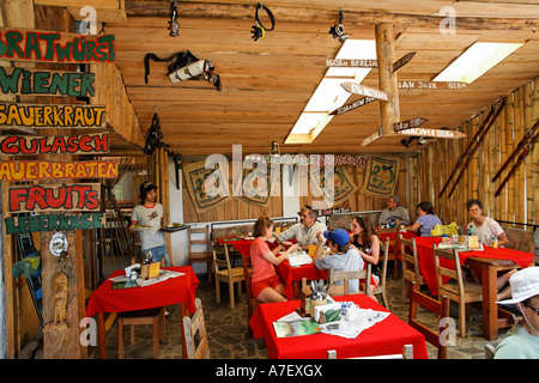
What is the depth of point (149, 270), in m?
3.709
